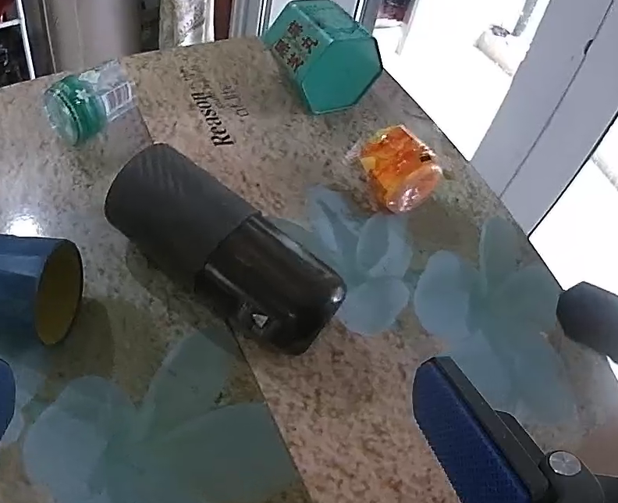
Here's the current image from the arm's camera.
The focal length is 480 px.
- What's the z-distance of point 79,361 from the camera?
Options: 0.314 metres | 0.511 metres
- 0.314 metres
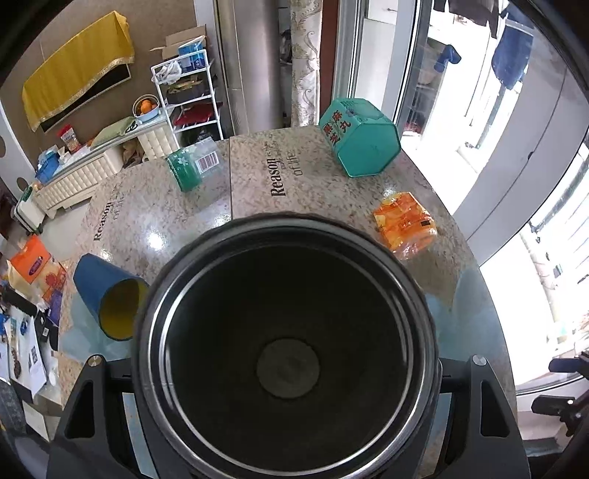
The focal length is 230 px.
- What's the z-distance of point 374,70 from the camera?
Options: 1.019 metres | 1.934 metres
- 1.019 metres
